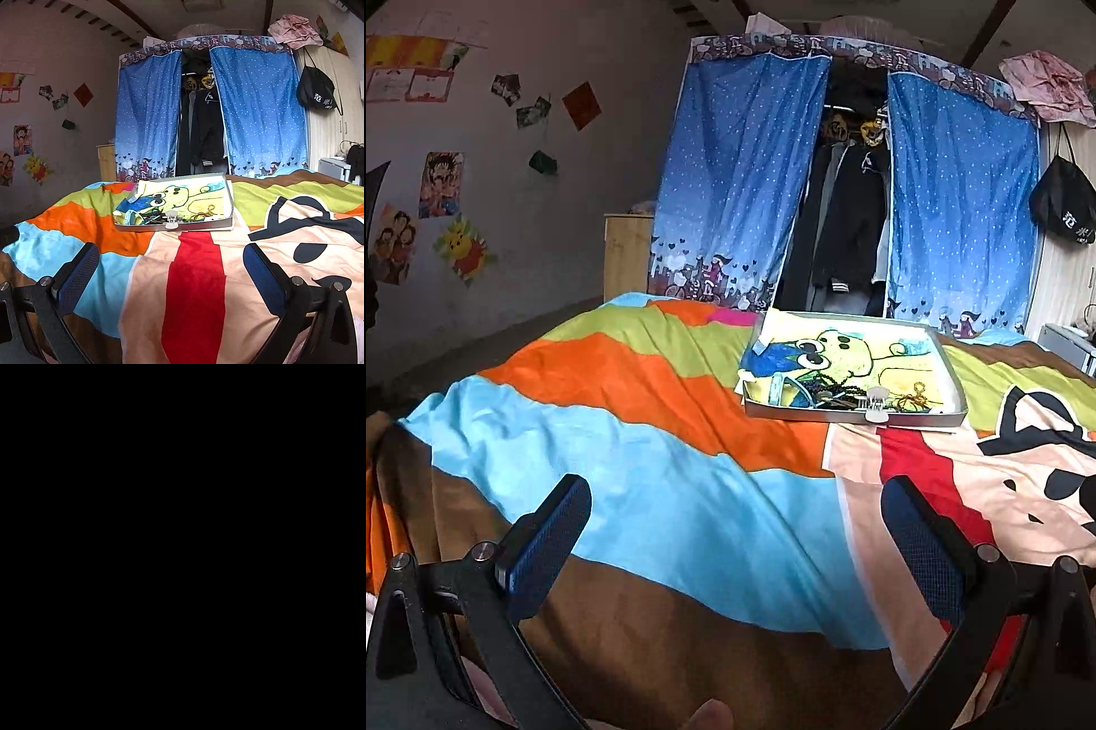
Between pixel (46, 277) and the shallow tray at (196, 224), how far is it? 0.41 metres
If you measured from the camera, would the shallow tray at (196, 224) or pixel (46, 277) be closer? pixel (46, 277)
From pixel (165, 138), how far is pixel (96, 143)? 1.76 metres
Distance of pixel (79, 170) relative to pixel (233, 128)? 2.18 metres
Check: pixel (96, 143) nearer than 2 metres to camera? no
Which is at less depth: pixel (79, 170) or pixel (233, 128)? pixel (233, 128)
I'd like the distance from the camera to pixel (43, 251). 0.32 metres
